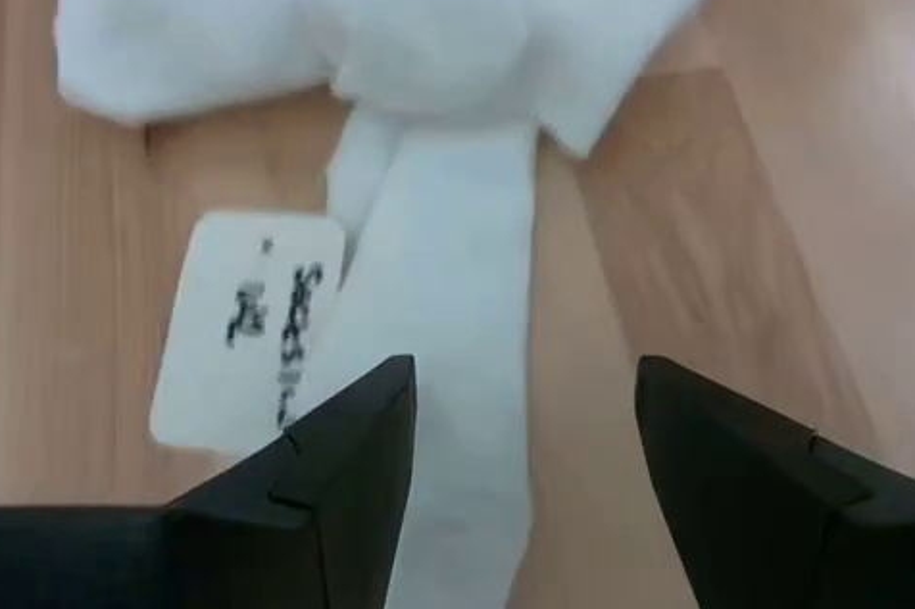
### lateral delta fingertips to the white sock seen at <429, 173>
[m] Answer in a sentence.
Laterally, the white sock seen at <429, 173> lies away from the gripper tips by 0.019 m left.

### Could you tell me the side and height adjustment to line the gripper up with the paper tag seen at <245, 331>? [m] Answer in a sentence.
Relative to where the gripper currently aims, the paper tag seen at <245, 331> lies 0.056 m left and 0.001 m up.

### how much up/down does the arm need to go, in the gripper's frame, to face the white sock seen at <429, 173> straight on
[m] Answer in a sentence.
According to the wrist camera, the white sock seen at <429, 173> sits relative to the claw's center line at 0.030 m up.

### Ignoring left-right and up-down, how far ahead of the fingers along the gripper's axis is the paper tag seen at <245, 331>? [m] Answer in a sentence.
The approach depth from the fingertips to the paper tag seen at <245, 331> is about 0.019 m.

### what depth is the white sock seen at <429, 173> at
[m] Answer in a sentence.
The estimated depth of the white sock seen at <429, 173> from the camera is 0.132 m.

